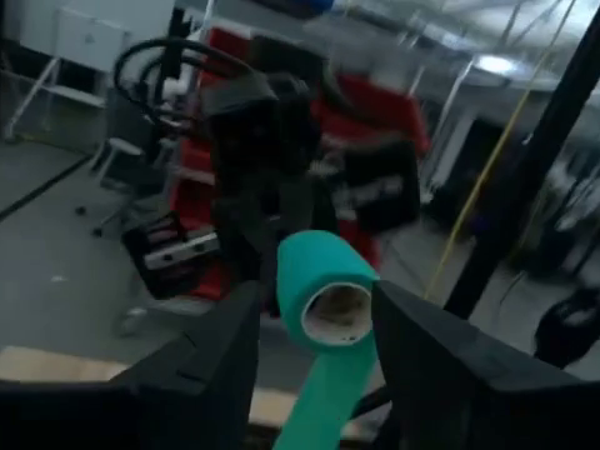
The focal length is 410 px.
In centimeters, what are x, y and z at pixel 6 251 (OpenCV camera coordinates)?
(-179.0, 16.4, 237.2)

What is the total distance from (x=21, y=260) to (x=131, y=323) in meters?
0.890

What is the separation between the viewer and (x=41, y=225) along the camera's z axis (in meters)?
2.778

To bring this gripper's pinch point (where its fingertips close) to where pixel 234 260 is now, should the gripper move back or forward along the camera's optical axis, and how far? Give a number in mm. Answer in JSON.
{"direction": "forward", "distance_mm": 131}

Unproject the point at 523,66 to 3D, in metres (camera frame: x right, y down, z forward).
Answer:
(2.163, -1.535, 4.000)

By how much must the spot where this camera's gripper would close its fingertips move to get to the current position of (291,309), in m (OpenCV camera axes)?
(-0.008, 0.008, 0.026)

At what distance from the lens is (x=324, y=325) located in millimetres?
141

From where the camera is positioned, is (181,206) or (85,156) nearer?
(181,206)

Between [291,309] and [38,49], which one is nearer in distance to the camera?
[291,309]

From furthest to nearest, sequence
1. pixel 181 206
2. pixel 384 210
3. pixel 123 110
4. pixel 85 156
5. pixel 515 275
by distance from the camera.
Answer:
pixel 515 275, pixel 85 156, pixel 123 110, pixel 181 206, pixel 384 210

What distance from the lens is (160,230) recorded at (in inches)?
9.47

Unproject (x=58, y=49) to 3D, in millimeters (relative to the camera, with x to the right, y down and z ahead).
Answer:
(-2593, -1884, 4202)

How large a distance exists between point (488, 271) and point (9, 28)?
5.207 meters

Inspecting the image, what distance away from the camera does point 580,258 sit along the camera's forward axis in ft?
15.288

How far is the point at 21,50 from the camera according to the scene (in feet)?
13.578

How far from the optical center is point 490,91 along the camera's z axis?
13.957 ft

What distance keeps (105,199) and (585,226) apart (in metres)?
5.035

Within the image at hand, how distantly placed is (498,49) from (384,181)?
4465 millimetres

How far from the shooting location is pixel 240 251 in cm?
23.3

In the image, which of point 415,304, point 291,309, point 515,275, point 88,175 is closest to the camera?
point 415,304

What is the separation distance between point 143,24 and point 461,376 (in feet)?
16.591

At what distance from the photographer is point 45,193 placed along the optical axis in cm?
327.9

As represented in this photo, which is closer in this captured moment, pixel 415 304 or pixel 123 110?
pixel 415 304

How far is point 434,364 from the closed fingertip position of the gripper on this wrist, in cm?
4.1

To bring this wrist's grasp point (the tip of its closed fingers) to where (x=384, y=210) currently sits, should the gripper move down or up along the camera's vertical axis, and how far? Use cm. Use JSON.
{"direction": "up", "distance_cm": 2.9}

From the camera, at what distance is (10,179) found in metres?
3.308

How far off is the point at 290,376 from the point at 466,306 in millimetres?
1702
